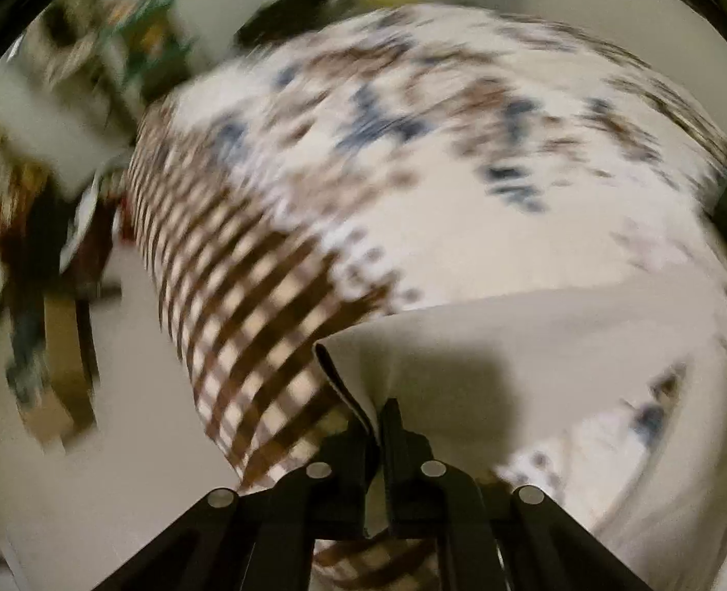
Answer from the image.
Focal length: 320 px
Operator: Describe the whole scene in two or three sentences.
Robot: A black gripper is pinching the edge of a plain, pale piece of fabric above a bed-like surface covered with patterned cloth. The cloth has a brown and cream checked section and a cream section with brown and blue floral shapes. A pale floor with blurry boxes and other clutter is visible on the left.
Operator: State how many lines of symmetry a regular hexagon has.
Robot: A regular hexagon has six lines of symmetry.
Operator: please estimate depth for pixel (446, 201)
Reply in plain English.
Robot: From the viewpoint of this photo, pixel (446, 201) is 0.183 metres away.
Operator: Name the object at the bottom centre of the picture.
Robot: A black two-fingered gripper
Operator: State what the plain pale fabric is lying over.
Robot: The plain pale fabric lies over a patterned cloth with checks and floral shapes.
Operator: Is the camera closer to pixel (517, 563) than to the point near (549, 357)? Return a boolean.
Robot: True
